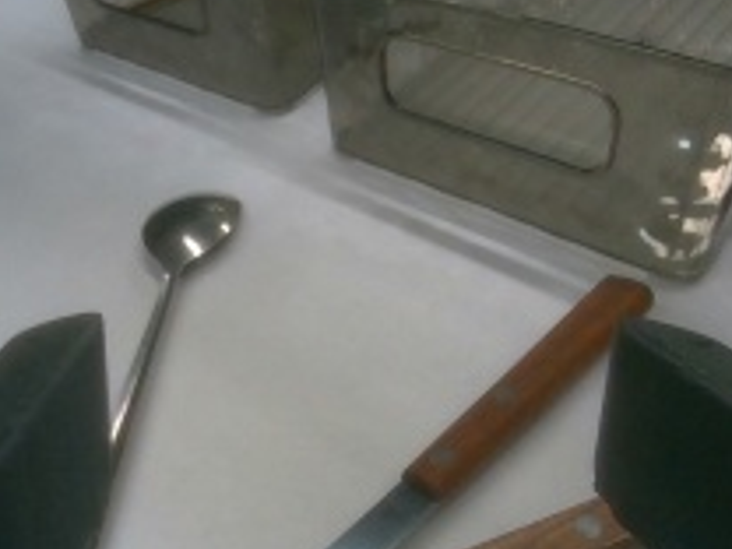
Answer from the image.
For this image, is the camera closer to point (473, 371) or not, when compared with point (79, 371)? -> No
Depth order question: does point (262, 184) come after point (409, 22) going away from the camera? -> Yes
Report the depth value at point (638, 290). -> ~239 millimetres
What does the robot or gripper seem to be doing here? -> Probably picking up or sorting utensils
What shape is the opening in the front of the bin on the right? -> It is a long rectangle with rounded corners.
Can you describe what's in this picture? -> A white surface holds a shiny metal utensil with a small spoon-like head and a couple of wooden-handled utensils, at least one with a flat metal blade. Two see-through, smoky-tinted bins sit behind them. Dark gripper fingers show at the left and right edges.
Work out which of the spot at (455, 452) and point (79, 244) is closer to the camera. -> The spot at (455, 452)
